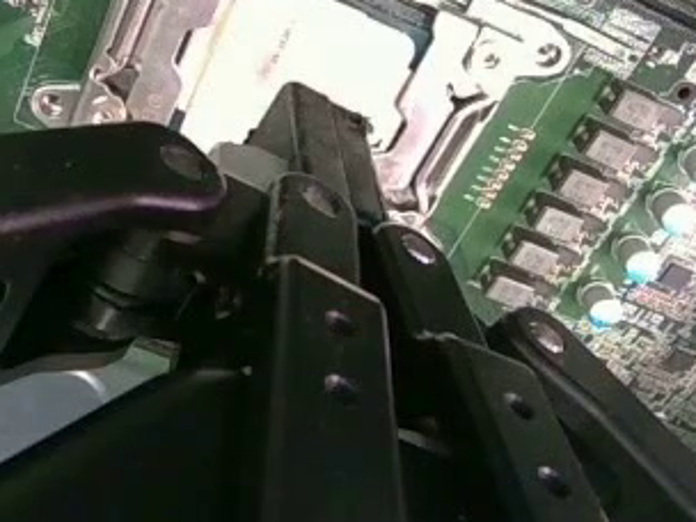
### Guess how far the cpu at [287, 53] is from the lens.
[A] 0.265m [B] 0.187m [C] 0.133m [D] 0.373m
[B]

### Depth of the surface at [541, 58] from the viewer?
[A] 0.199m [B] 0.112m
[A]

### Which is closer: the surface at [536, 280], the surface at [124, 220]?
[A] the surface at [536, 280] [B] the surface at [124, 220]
[B]

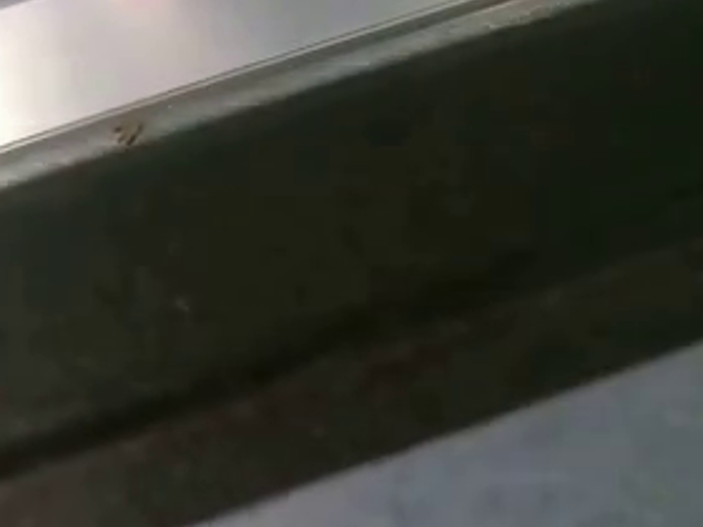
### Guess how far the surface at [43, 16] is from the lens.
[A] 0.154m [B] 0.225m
[B]

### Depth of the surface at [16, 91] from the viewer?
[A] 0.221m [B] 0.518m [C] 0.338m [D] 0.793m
[A]

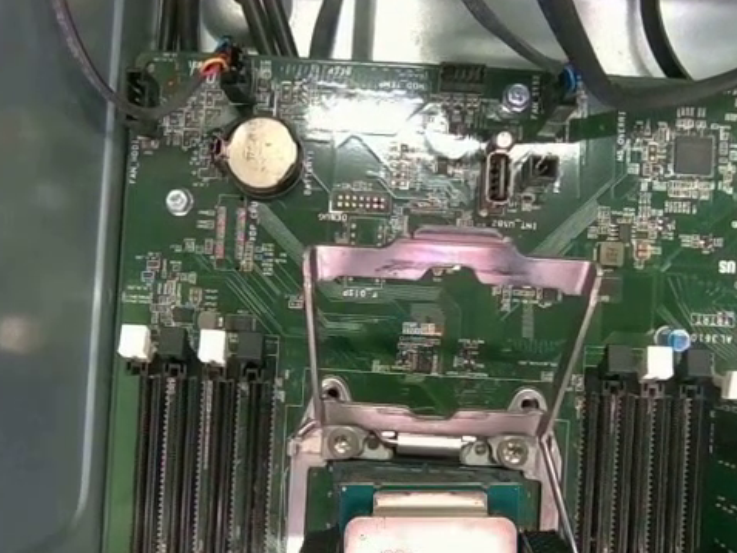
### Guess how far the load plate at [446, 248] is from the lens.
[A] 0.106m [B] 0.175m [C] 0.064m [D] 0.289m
[B]

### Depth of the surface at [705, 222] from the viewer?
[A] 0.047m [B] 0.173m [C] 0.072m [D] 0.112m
[B]

